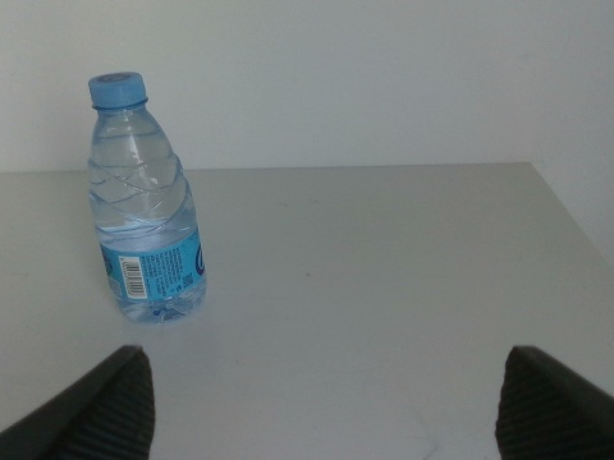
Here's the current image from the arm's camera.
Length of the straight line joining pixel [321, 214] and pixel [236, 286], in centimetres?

14.0

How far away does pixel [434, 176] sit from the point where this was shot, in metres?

0.621

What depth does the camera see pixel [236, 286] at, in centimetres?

44.4

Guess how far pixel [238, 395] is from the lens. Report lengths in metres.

0.338

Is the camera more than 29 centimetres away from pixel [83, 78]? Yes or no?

Yes

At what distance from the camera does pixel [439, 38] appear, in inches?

22.2

